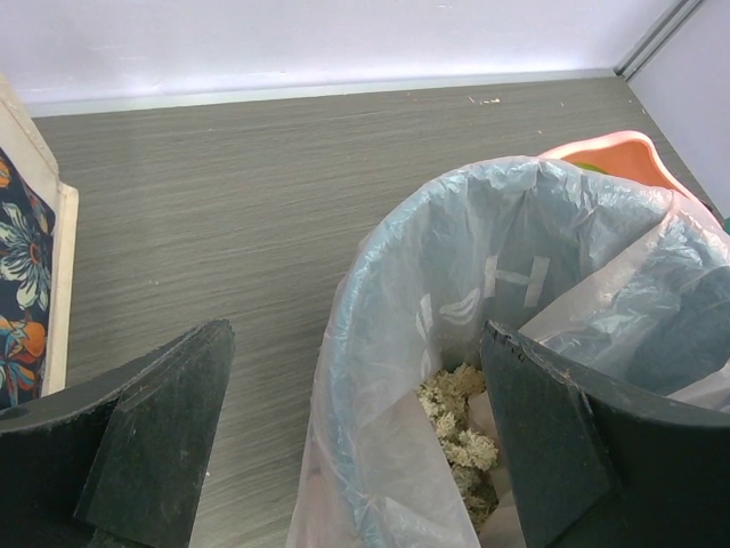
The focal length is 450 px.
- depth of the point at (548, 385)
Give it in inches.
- roughly 3.8 inches
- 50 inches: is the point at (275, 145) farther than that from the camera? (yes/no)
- no
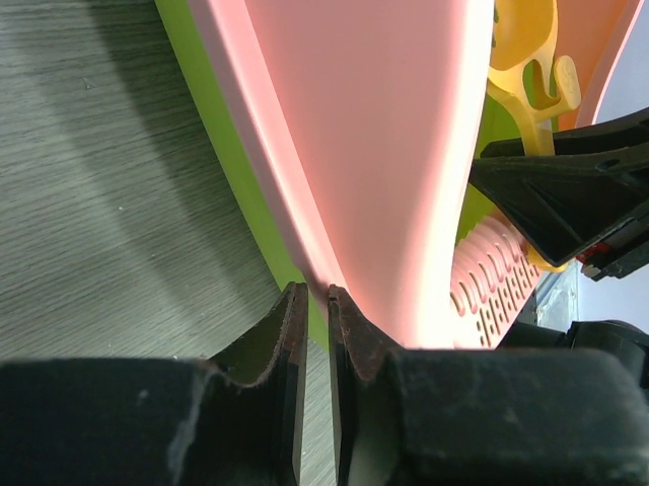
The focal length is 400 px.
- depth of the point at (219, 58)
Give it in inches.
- roughly 4.6 inches
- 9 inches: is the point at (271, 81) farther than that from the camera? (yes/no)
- no
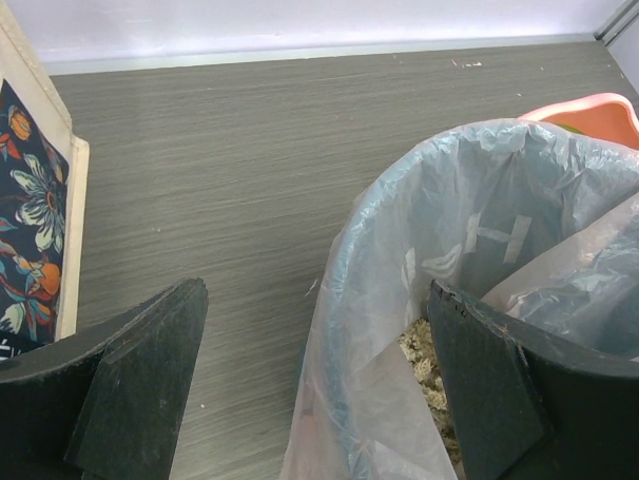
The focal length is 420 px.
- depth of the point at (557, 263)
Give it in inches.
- roughly 9.9 inches
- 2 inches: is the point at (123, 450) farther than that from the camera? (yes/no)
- yes
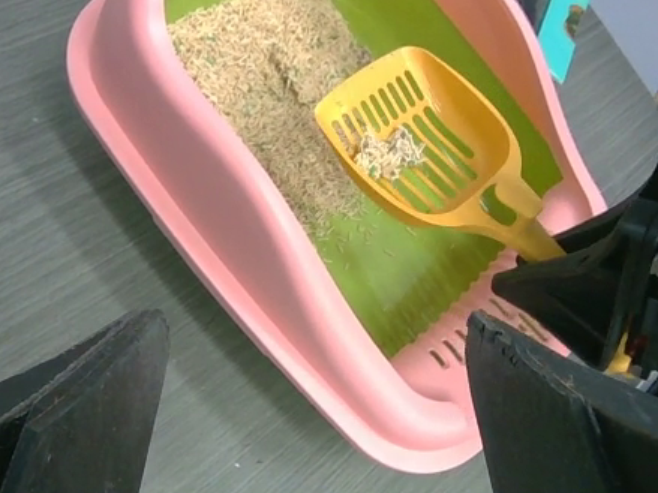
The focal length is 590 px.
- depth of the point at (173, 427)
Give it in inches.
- roughly 14.4 inches
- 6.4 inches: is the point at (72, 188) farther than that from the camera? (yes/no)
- yes
